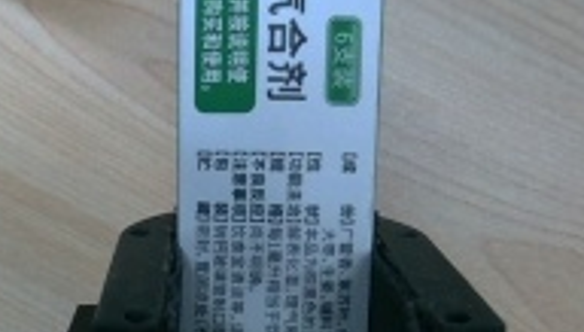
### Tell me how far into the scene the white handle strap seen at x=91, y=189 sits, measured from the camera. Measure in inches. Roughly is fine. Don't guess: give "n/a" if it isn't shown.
n/a

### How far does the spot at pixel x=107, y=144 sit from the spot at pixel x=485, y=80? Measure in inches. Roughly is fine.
Straight-line distance, the spot at pixel x=485, y=80 to the spot at pixel x=107, y=144: 4 inches.

